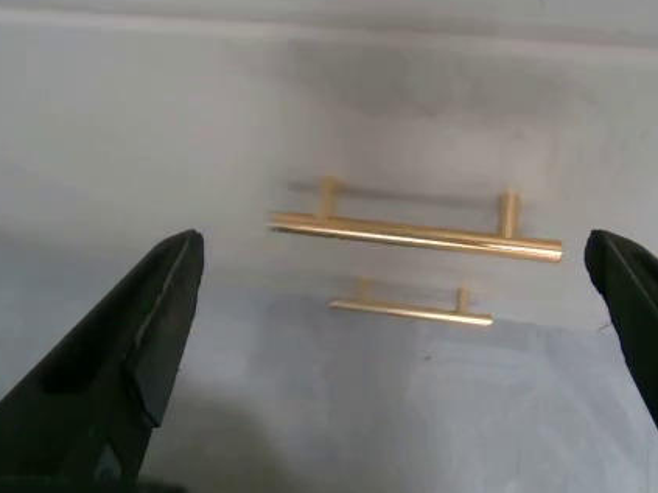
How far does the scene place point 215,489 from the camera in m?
0.612

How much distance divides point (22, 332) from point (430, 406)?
550 millimetres

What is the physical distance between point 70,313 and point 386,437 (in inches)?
17.86

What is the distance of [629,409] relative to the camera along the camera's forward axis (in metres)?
0.560

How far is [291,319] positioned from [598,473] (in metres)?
0.399

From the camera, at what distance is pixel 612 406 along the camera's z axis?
56.2 centimetres

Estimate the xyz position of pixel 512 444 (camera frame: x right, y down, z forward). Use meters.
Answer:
(0.212, 0.229, 0.568)

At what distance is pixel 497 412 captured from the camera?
1.899 ft

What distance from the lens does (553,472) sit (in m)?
0.554

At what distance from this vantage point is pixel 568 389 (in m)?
0.575

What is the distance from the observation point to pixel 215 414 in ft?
2.072

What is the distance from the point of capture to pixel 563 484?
21.62 inches

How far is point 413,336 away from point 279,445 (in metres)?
0.207

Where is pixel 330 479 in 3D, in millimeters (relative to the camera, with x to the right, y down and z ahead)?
(2, 274, 589)

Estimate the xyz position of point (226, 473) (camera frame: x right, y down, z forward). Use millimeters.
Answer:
(-123, 275, 614)

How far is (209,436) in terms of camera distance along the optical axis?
0.627 metres

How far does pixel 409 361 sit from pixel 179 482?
1.039 feet

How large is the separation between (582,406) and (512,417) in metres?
0.082
